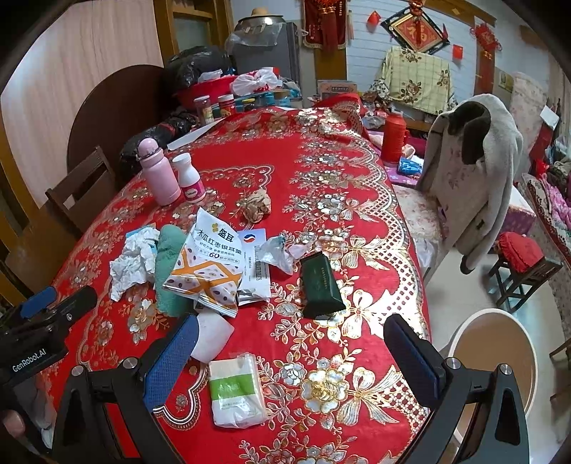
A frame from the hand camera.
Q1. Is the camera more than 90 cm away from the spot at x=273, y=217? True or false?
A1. False

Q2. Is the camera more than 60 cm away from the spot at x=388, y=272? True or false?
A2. False

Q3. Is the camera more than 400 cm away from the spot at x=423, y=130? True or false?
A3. False

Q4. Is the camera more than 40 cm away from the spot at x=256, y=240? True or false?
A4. False

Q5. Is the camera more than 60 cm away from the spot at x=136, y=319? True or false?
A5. False

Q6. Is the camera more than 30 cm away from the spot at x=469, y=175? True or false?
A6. True

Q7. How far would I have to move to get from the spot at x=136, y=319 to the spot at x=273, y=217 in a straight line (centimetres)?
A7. 29.5 cm

